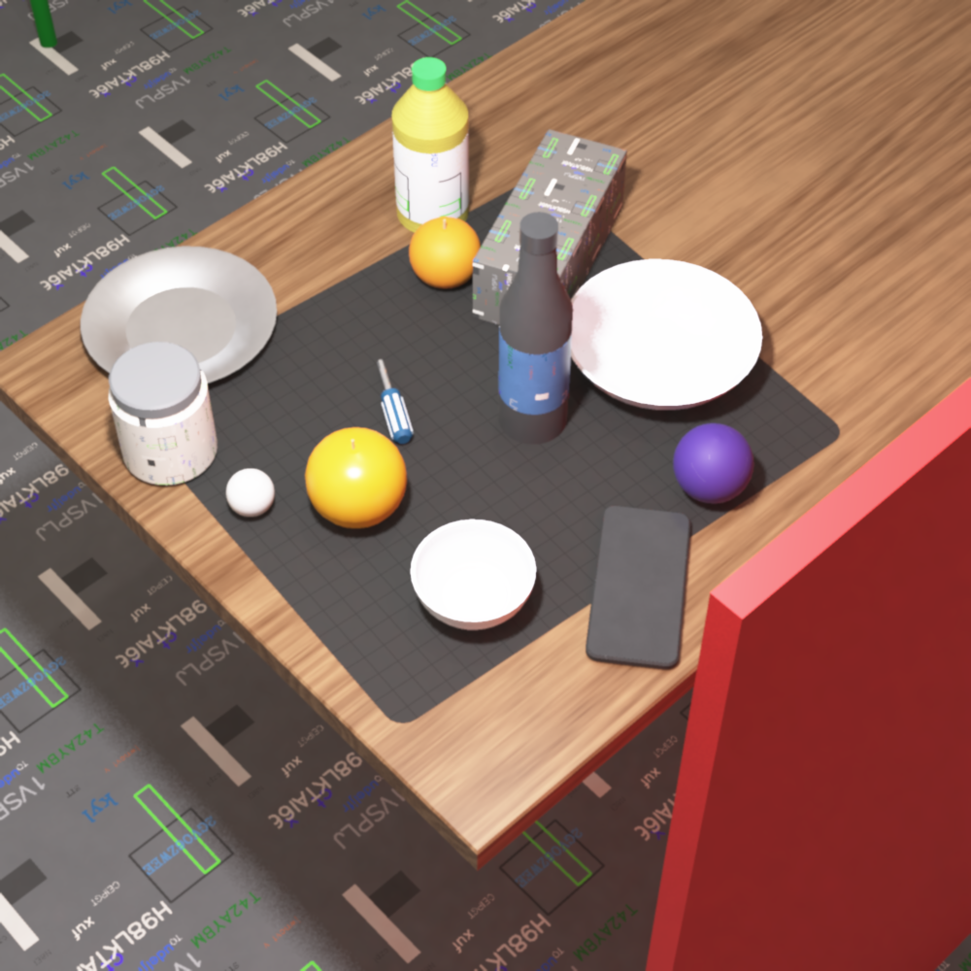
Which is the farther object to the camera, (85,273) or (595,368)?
(85,273)

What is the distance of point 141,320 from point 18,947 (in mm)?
770

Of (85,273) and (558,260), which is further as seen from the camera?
(85,273)

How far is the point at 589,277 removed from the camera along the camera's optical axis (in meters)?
1.710

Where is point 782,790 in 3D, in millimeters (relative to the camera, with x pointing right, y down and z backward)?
(174, 179, -1079)

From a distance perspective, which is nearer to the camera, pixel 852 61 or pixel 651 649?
pixel 651 649

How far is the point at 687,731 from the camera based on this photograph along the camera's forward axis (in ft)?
3.113

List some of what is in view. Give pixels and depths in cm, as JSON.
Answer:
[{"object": "box", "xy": [563, 192], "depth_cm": 167.4}, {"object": "bottle", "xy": [535, 339], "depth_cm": 148.1}]

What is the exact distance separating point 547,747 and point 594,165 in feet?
1.900

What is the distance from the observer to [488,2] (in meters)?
3.045

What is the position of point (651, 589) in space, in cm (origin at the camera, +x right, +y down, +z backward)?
(13.4, 8.4, -148.2)

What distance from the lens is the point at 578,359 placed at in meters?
1.602

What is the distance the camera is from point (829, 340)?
1662mm

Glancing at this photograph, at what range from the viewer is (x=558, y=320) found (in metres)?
1.477

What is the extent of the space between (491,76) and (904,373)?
0.549 metres

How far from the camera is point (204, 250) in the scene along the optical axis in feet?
5.596

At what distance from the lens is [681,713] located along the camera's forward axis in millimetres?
2203

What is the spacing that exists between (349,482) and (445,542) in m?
0.092
